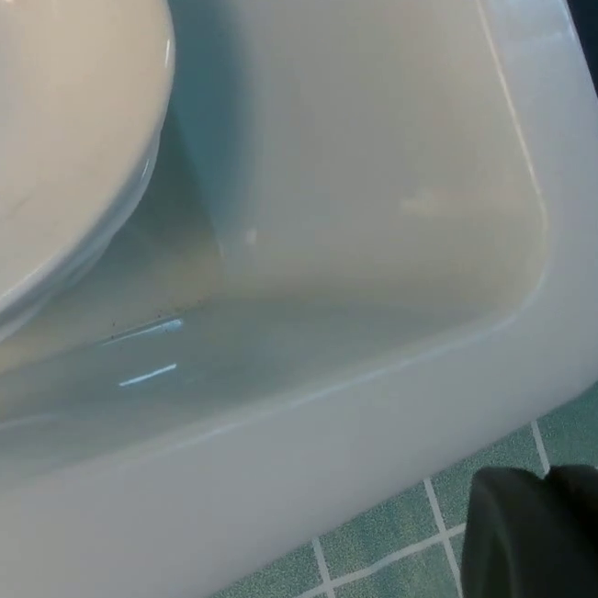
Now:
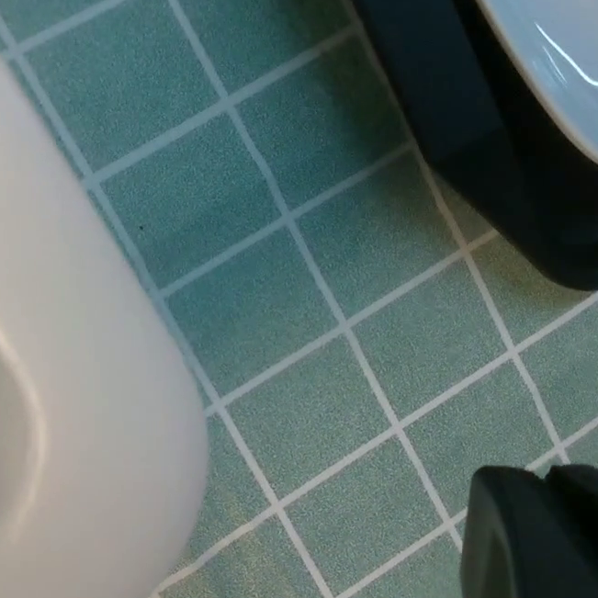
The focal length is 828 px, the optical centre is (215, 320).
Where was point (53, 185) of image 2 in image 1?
[583, 99]
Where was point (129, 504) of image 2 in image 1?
[590, 320]
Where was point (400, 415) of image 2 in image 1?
hidden
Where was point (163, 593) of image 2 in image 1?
[338, 589]
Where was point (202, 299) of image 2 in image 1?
hidden
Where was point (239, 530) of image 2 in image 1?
[410, 547]
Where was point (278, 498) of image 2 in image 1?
[447, 526]
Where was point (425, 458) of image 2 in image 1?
hidden
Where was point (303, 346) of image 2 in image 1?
hidden
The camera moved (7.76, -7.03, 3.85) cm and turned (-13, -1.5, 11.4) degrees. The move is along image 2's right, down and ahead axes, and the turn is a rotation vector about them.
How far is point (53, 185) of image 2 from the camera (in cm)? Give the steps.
Match in image 1: (583, 99)
Lens distortion: small
Corrected for the turn = (583, 99) rotated by (13, 1.5, -11.4) degrees = (572, -205)
Shift in x = 572 - 53 = 519 px
Pixels from centre = 572 - 215 = 357 px
Depth = (focal length * move right - pixels from centre * move ahead) / shift = (828 * 7.76 - 357 * 3.85) / 519 = (6425.28 - 1374.45) / 519 = 5050.83 / 519 = 9.7 cm
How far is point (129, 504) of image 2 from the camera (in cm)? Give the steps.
Match in image 1: (590, 320)
Lens distortion: small
Corrected for the turn = (590, 320) rotated by (13, 1.5, -11.4) degrees = (604, 47)
Shift in x = 604 - 129 = 475 px
Pixels from centre = 604 - 215 = 389 px
Depth = (focal length * move right - pixels from centre * move ahead) / shift = (828 * 7.76 - 389 * 3.85) / 475 = (6425.28 - 1497.65) / 475 = 4927.63 / 475 = 10.4 cm
